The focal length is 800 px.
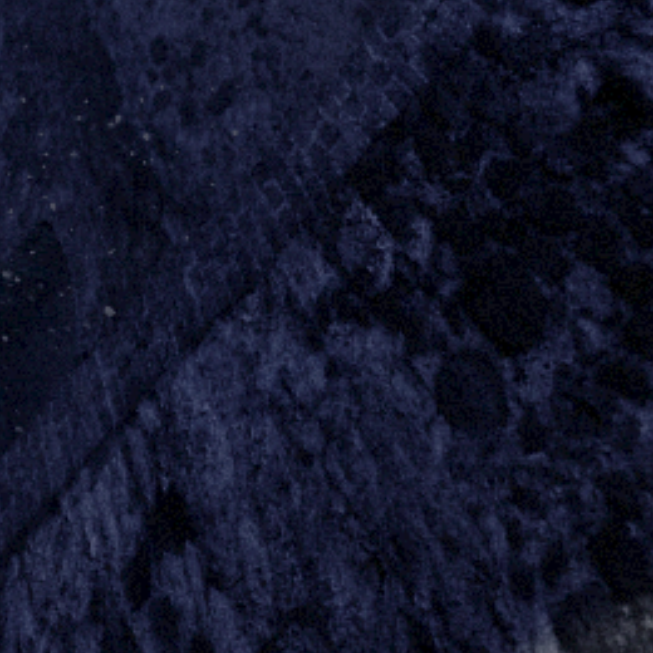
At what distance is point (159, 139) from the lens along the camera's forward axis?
523 centimetres

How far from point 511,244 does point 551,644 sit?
99cm

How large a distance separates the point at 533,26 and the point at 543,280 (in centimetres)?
87

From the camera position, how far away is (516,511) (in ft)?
6.66

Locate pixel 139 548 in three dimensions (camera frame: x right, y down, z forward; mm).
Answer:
(-584, 699, 3001)

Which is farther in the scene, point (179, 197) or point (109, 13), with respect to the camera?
point (109, 13)

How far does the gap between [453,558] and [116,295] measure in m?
3.42

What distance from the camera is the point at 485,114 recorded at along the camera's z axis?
243 cm

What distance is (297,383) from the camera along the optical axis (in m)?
2.69

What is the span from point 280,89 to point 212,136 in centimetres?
56

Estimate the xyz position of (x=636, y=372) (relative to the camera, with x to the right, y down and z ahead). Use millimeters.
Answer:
(750, 109, 1884)

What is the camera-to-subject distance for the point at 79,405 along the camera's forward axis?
353 cm

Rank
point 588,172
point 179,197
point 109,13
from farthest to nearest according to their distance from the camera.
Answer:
point 109,13 → point 179,197 → point 588,172

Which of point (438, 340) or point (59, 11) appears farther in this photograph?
point (59, 11)

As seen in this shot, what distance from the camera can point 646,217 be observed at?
196 centimetres

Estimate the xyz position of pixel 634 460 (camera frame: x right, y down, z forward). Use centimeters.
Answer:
(72, 30, 184)

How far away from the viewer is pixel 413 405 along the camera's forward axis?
2340 millimetres

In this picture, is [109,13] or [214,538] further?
[109,13]

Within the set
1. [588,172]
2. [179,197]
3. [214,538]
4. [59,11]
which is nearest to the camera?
[588,172]

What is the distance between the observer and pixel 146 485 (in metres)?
3.07

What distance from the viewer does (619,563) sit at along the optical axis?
1.82 meters

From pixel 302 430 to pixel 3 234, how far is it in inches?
175

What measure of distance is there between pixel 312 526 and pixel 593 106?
1453mm
